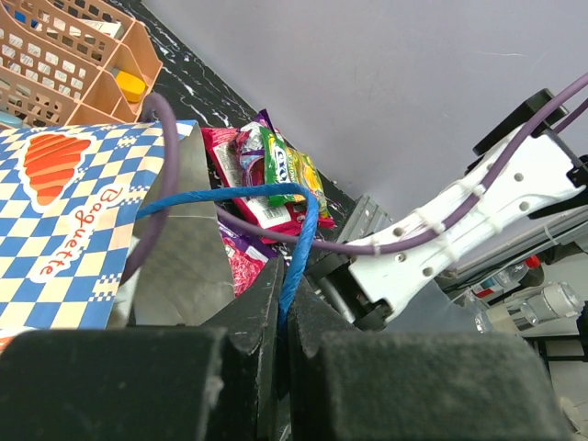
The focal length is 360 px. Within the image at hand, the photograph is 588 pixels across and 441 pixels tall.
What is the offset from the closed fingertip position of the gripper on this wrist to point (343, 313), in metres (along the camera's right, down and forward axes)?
(0.041, 0.046, 0.107)

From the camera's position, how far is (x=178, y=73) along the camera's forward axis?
0.721 metres

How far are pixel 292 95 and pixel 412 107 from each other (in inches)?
10.15

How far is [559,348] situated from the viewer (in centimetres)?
197.8

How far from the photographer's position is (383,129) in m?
0.757

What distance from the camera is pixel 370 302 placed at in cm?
26.1

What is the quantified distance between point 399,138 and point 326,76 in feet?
0.651

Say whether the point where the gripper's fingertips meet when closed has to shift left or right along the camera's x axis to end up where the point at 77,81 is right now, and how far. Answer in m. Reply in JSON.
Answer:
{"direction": "left", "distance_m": 0.288}

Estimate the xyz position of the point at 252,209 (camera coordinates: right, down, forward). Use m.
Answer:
(-0.056, -0.021, 0.571)

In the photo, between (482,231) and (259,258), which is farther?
(259,258)

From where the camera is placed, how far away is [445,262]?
26.1cm

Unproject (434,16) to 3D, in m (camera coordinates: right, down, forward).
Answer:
(0.253, -0.357, 0.613)

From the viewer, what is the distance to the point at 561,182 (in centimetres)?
25.4

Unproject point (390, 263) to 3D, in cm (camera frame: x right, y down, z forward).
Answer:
(7.5, 2.9, 26.2)

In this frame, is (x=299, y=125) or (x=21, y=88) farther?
(x=299, y=125)

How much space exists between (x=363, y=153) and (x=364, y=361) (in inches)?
31.89

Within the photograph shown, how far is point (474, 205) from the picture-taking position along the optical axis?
25.8cm

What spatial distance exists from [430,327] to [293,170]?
1.393 feet

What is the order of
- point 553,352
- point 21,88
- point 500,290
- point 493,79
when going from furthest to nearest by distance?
point 553,352 → point 500,290 → point 493,79 → point 21,88

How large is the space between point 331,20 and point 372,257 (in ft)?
1.938

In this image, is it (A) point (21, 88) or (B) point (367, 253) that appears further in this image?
(A) point (21, 88)

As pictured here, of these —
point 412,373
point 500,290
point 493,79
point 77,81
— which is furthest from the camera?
point 500,290

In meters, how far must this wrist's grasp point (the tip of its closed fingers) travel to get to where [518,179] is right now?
0.213

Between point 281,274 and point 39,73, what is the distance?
21.06 inches

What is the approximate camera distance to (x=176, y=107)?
2.167 feet

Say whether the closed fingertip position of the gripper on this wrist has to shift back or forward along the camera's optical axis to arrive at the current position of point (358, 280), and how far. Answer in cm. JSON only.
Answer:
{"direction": "forward", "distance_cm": 11.2}

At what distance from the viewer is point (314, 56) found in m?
0.733
